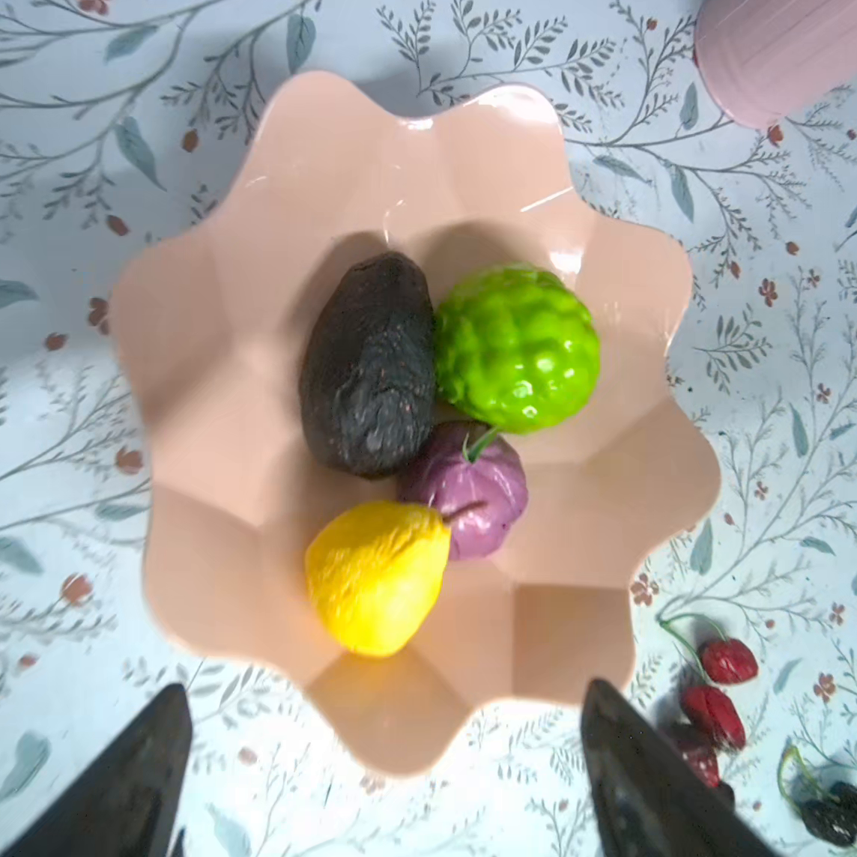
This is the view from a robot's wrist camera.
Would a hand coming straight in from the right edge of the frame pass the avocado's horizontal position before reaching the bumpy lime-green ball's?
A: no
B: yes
A
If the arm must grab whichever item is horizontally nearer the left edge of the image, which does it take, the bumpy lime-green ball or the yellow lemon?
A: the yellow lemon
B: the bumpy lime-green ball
A
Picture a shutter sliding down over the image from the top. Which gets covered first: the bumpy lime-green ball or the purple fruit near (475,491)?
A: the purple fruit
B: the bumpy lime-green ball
B
